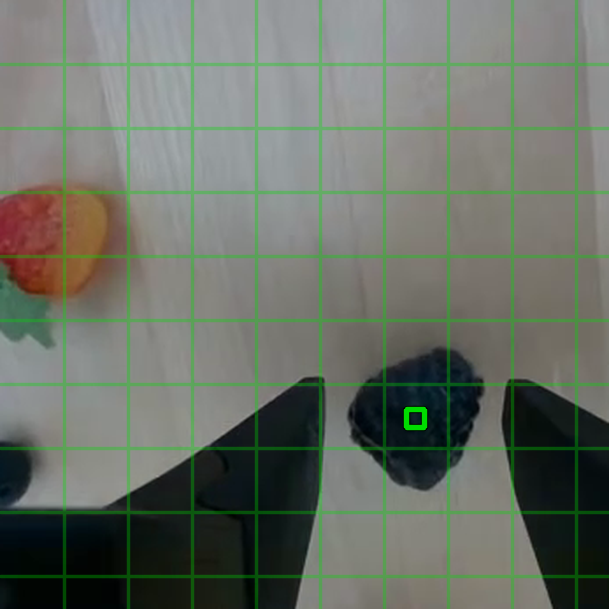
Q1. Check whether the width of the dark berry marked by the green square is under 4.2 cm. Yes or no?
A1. Yes

